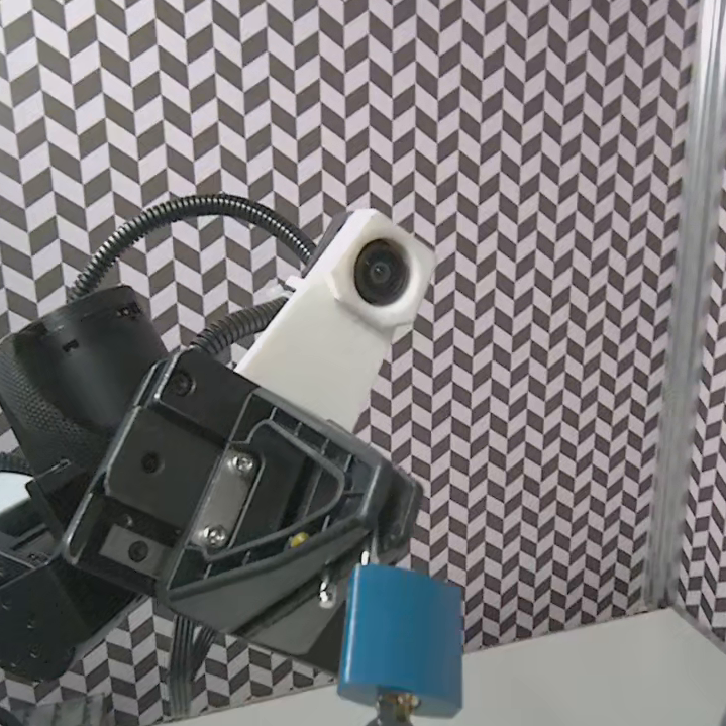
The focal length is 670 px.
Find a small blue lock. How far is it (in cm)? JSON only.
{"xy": [402, 607], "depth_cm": 13.4}
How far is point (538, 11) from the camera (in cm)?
71.4
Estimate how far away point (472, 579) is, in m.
0.86
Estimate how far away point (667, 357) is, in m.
0.86
